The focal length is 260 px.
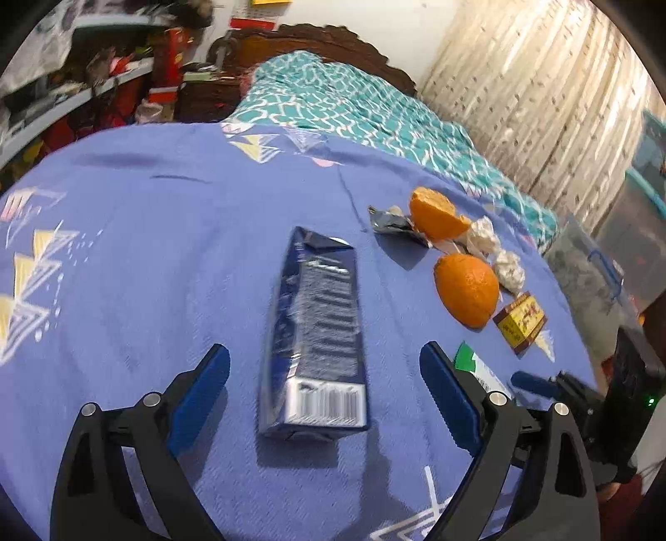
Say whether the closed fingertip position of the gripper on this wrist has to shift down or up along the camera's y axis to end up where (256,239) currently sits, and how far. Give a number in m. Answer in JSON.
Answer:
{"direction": "up", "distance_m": 0.070}

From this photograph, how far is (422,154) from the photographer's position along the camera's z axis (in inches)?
27.65

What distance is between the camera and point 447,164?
2.413ft

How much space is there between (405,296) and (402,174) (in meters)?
0.332

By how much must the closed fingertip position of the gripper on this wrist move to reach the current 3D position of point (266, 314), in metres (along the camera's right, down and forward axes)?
(-0.040, -0.011, 0.038)

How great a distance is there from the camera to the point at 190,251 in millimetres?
178

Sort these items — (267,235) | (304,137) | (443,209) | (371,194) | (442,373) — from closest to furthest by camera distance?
(442,373) < (267,235) < (443,209) < (371,194) < (304,137)

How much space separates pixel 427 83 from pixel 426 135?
3.937 ft

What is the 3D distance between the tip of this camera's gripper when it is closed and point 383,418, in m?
0.067

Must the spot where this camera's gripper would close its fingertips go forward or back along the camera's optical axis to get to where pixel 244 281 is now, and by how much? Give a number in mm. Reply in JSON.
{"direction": "forward", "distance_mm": 49}

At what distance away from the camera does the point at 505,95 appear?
1.043 metres

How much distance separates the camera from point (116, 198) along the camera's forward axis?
18.5 cm

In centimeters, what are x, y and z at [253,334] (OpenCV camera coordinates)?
(-4.6, 3.5, 15.5)

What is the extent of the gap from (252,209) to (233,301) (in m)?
0.112

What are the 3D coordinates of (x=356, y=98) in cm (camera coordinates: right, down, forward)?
(19.9, -120.0, 137.5)

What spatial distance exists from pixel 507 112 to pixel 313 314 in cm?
188.5

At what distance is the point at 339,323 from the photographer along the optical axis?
12.4 cm

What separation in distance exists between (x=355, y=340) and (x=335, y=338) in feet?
0.034

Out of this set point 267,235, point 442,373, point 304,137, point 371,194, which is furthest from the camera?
point 304,137

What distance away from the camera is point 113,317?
12.2 cm

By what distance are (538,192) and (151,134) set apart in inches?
67.02

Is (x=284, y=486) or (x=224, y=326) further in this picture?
(x=224, y=326)

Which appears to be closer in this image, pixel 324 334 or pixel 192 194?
pixel 324 334

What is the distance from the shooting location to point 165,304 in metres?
0.144

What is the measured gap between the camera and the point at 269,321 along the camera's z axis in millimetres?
166

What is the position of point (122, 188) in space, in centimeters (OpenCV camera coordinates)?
(-22.0, -9.8, 19.6)

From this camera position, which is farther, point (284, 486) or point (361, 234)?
point (361, 234)
